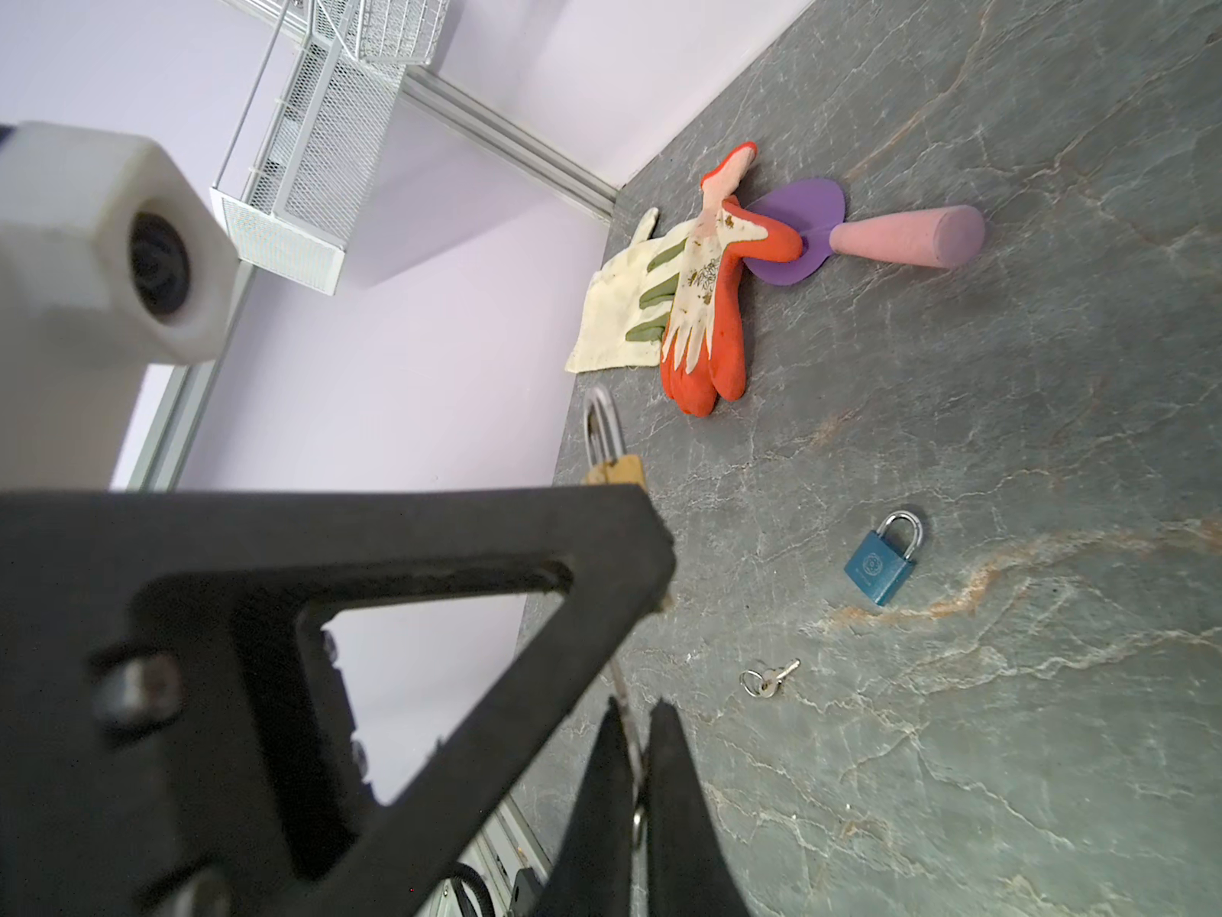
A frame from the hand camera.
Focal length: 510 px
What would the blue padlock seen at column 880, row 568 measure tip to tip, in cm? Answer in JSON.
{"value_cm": 4}
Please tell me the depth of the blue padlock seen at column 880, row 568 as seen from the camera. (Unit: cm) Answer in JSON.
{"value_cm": 25}
